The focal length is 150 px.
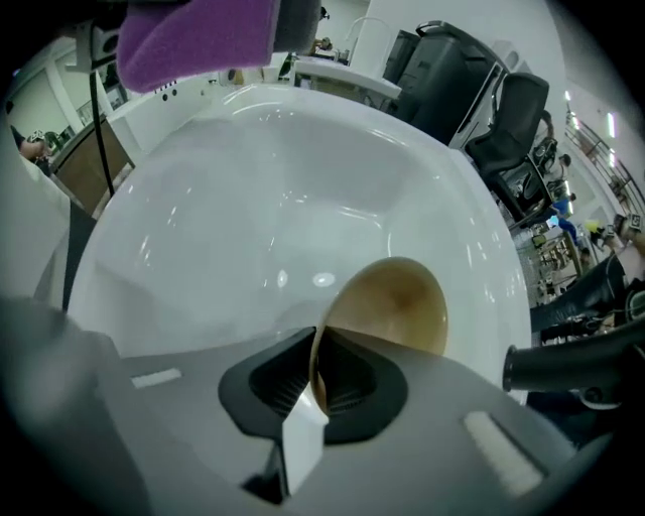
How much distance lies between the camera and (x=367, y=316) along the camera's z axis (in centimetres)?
12.3

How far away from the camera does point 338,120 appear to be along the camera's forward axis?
0.567 feet

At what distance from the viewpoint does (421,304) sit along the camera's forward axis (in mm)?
121

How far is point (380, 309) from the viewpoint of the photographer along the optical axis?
0.410ft

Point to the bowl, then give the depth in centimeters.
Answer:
[398, 302], 12.4 centimeters
